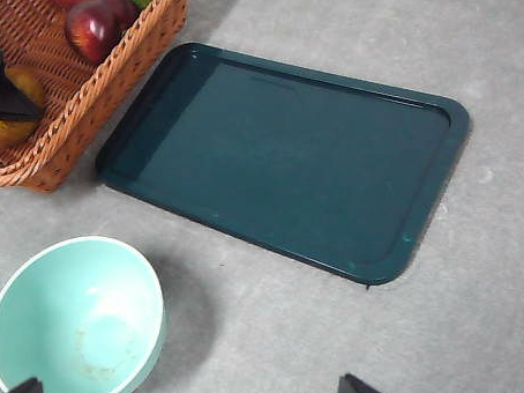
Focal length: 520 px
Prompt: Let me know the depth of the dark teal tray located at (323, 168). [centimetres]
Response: 40

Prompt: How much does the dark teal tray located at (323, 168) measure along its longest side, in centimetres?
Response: 27

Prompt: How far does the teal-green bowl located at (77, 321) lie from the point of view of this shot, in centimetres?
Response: 39

